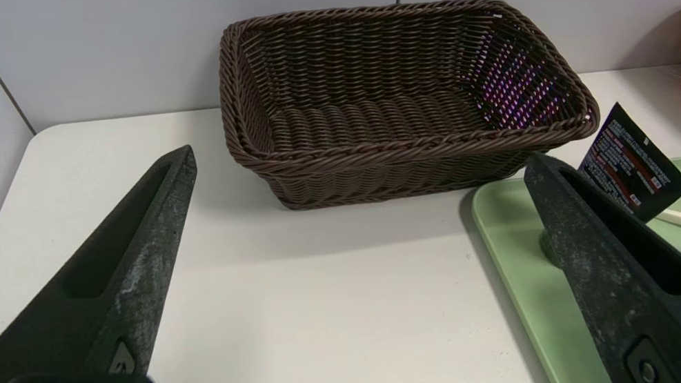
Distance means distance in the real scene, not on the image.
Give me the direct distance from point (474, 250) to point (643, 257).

My estimate is 303 mm.

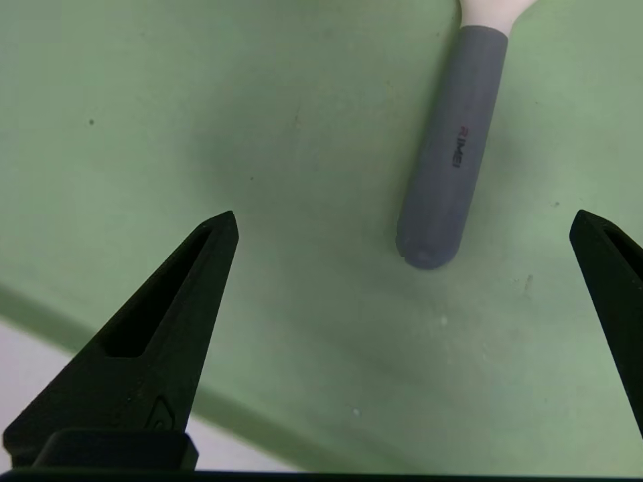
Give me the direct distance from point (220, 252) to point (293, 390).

My estimate is 102 mm.

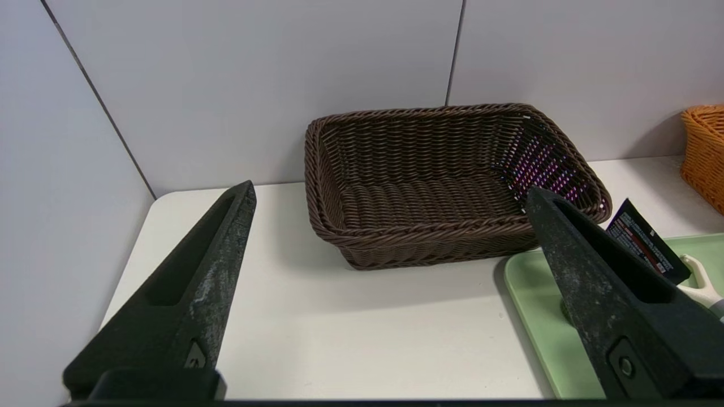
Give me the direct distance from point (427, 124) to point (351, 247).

My estimate is 214 mm.

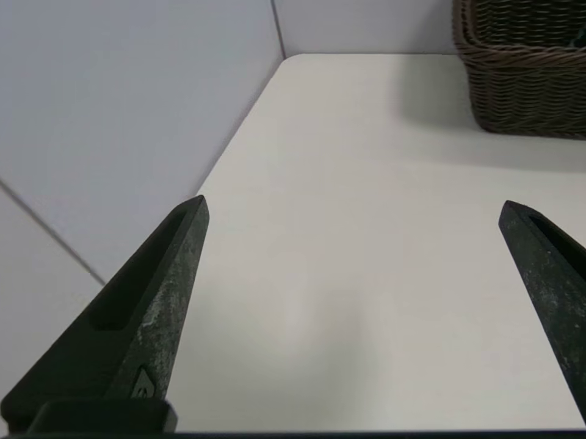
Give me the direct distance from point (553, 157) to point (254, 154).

My estimate is 288 mm.

